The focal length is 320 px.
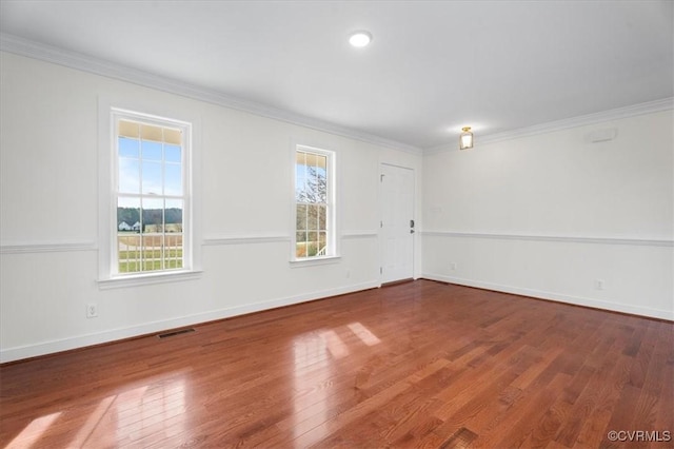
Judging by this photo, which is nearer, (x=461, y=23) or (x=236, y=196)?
(x=461, y=23)

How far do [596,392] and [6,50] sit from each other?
521 cm

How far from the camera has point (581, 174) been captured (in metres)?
4.51

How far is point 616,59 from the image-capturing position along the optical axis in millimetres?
2900

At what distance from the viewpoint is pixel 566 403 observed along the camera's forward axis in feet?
7.06

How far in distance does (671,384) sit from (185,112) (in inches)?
194

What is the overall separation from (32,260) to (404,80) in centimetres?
380

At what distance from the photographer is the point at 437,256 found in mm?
6297

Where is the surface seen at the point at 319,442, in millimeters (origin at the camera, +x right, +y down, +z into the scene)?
(-95, 1187, 1766)

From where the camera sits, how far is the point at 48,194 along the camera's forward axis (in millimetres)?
2801

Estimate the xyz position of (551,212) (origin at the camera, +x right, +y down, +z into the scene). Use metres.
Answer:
(3.19, -0.18, 4.81)

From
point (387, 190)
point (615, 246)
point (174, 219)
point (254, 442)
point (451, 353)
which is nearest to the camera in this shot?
point (254, 442)

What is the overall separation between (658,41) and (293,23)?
2927 millimetres

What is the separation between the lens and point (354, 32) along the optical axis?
2498mm

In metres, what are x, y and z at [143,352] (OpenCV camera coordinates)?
(-1.73, 1.14, 2.89)

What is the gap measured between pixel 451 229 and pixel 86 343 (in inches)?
217

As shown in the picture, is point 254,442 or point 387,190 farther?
point 387,190

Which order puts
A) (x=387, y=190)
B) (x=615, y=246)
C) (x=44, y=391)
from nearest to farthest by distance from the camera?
1. (x=44, y=391)
2. (x=615, y=246)
3. (x=387, y=190)

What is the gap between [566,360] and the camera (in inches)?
109

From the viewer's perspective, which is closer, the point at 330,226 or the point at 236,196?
the point at 236,196

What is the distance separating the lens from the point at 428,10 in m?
2.23

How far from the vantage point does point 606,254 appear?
4.32 metres

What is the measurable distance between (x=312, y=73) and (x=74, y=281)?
9.67ft
